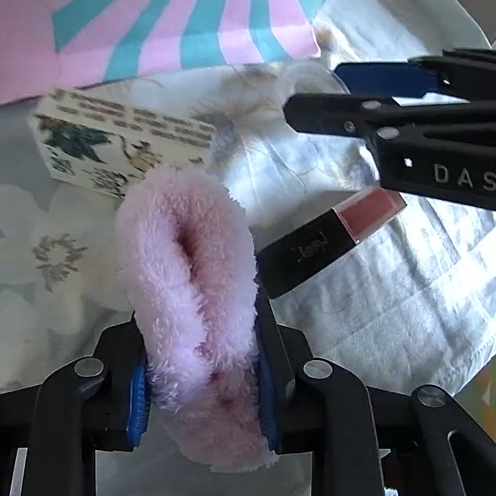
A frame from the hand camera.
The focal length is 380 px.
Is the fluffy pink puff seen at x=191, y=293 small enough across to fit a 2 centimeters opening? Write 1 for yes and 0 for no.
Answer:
0
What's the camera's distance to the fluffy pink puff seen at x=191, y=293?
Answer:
9.6 centimeters
